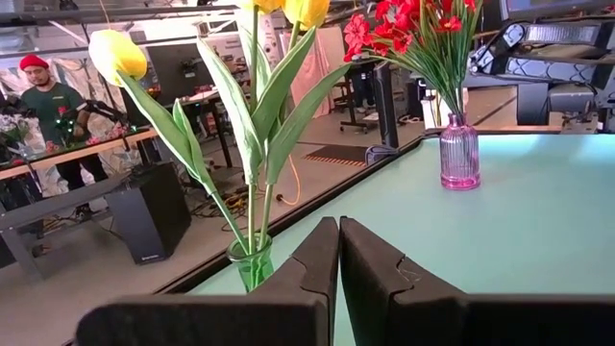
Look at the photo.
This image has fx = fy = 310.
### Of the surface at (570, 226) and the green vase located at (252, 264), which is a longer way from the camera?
the surface at (570, 226)

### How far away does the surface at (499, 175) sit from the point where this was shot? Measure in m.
around 0.54 meters

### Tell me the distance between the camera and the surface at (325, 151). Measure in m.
around 3.98 meters

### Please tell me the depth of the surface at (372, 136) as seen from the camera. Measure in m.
around 4.18 meters

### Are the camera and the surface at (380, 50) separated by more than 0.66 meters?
nope

